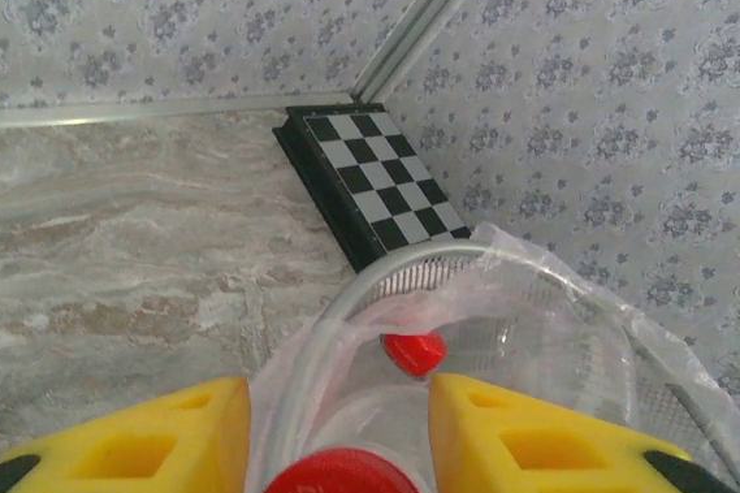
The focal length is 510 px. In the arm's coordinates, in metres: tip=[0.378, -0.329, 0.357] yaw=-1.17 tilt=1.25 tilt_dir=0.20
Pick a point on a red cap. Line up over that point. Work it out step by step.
Red cap: at (345, 484)
Going straight down, the gripper lands: below the image
Error right in the image ≈ 0.000 m
Error up in the image ≈ -0.014 m, after correcting for the viewing angle (in raw pixels, the point is above the landing spot)
Image right, in the arm's axes = (cos(yaw), sin(yaw)) = (cos(-1.17), sin(-1.17)) = (0.390, -0.921)
Image up, in the arm's axes = (-sin(yaw), cos(yaw)) = (0.921, 0.390)
Move = error right * image right + error up * image up = 0.000 * (0.390, -0.921) + (-0.014) * (0.921, 0.390) = (-0.013, -0.005) m
New position = tip + move = (0.378, -0.329) + (-0.013, -0.005) = (0.365, -0.334) m
Distance to move = sqrt((-0.013)^2 + (-0.005)^2) = 0.014 m
Lined up to begin with (within 0.02 m)? 0.014 < 0.02, so yes
